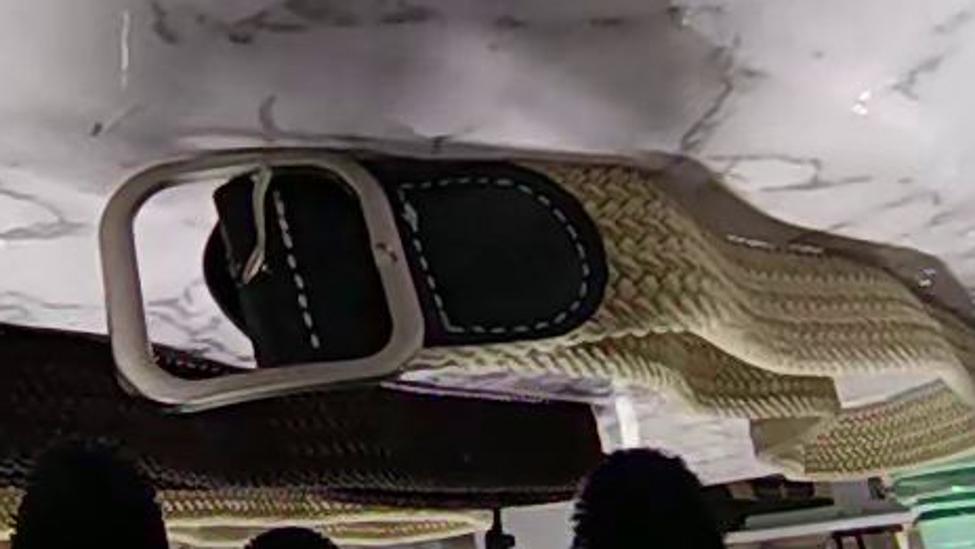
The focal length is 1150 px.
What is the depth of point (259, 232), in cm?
17.0
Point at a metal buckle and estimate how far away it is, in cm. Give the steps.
Position in the image: (339, 373)
Edges: (105, 298), (402, 250)
Span in the image = sqrt((402 - 105)**2 + (298 - 250)**2) = 301 px
Actual span ~ 4.4 cm
Depth = focal length * actual span / span in the image = 1150 * 4.4 / 301 = 16.8 cm
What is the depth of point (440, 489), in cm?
37.0
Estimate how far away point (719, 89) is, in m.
0.176
